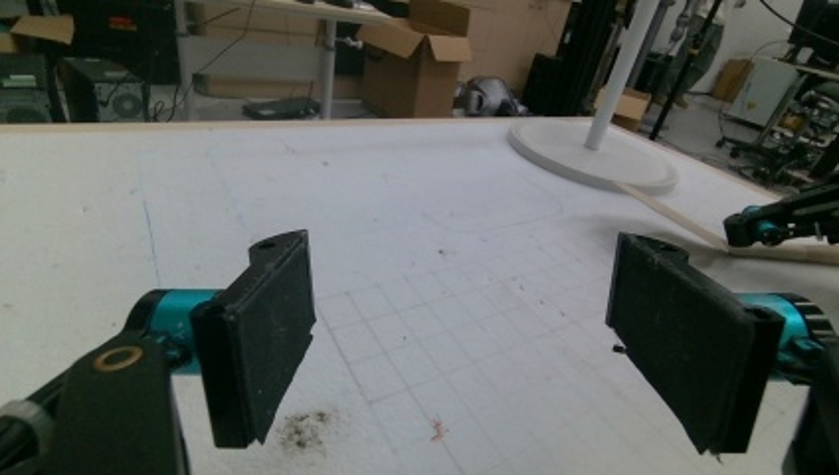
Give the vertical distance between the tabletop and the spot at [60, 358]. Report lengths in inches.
0.0
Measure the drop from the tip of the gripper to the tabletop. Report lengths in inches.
4.0
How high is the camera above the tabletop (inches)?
6.6
